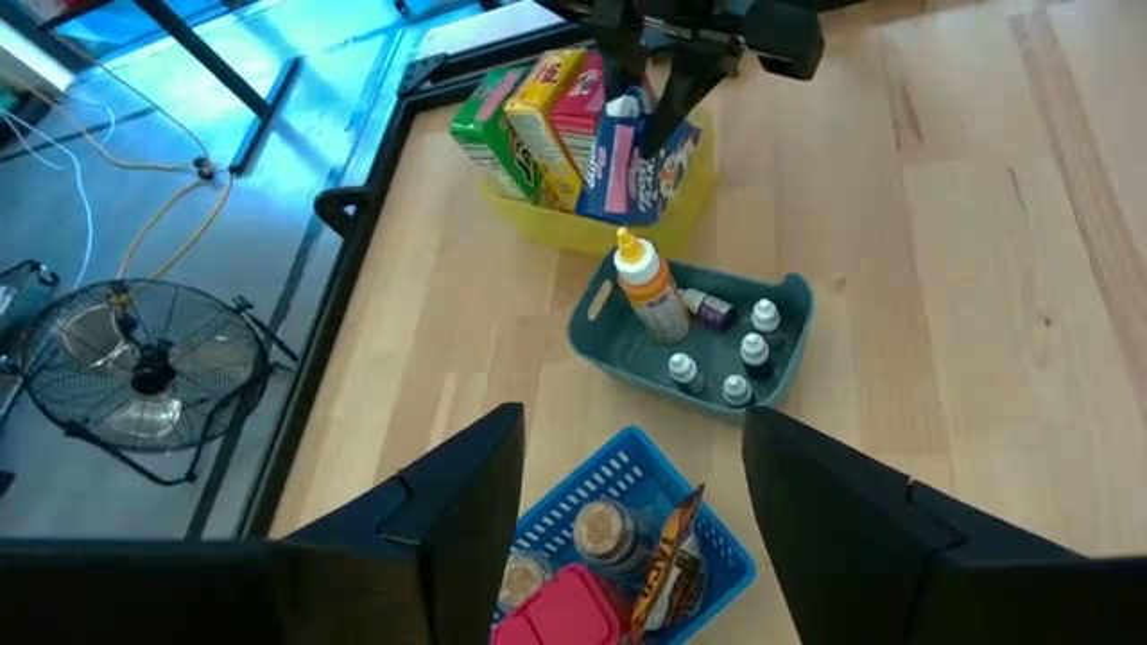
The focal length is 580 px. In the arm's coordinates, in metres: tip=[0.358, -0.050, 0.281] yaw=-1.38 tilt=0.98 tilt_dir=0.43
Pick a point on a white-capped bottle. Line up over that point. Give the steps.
White-capped bottle: at (687, 377)
Spot straight below the gripper: (765, 620)
Offset right in the picture ≈ -0.024 m
Offset up in the picture ≈ 0.147 m
Picture right, in the arm's axes = (cos(yaw), sin(yaw)) = (cos(-1.38), sin(-1.38)) = (0.190, -0.982)
Picture up, in the arm's axes = (-sin(yaw), cos(yaw)) = (0.982, 0.190)
Move = offset right × picture right + offset up × picture up = -0.024 × (0.190, -0.982) + 0.147 × (0.982, 0.190) = (0.140, 0.051) m
New position = tip + move = (0.358, -0.050) + (0.140, 0.051) = (0.498, 0.001) m
Length of the move = √(0.140² + 0.051²) = 0.149 m
Already lined up (within 0.02 m)? 0.149 ≥ 0.02, so no
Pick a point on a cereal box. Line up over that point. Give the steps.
Cereal box: at (484, 133)
Spot straight below the gripper: (765, 620)
Offset right in the picture ≈ -0.145 m
Offset up in the picture ≈ 0.339 m
Picture right, in the arm's axes = (cos(yaw), sin(yaw)) = (cos(-1.38), sin(-1.38)) = (0.190, -0.982)
Picture up, in the arm's axes = (-sin(yaw), cos(yaw)) = (0.982, 0.190)
Move = offset right × picture right + offset up × picture up = -0.145 × (0.190, -0.982) + 0.339 × (0.982, 0.190) = (0.305, 0.207) m
New position = tip + move = (0.358, -0.050) + (0.305, 0.207) = (0.663, 0.157) m
Length of the move = √(0.305² + 0.207²) = 0.369 m
Already lined up (within 0.02 m)? 0.369 ≥ 0.02, so no
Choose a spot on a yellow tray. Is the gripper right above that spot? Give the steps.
Yellow tray: at (570, 232)
Spot straight below the gripper: (765, 620)
Offset right in the picture ≈ -0.107 m
Offset up in the picture ≈ 0.304 m
Picture right, in the arm's axes = (cos(yaw), sin(yaw)) = (cos(-1.38), sin(-1.38)) = (0.190, -0.982)
Picture up, in the arm's axes = (-sin(yaw), cos(yaw)) = (0.982, 0.190)
Move = offset right × picture right + offset up × picture up = -0.107 × (0.190, -0.982) + 0.304 × (0.982, 0.190) = (0.278, 0.163) m
New position = tip + move = (0.358, -0.050) + (0.278, 0.163) = (0.636, 0.113) m
Length of the move = √(0.278² + 0.163²) = 0.322 m
Lined up (within 0.02 m)? 0.322 ≥ 0.02, so no
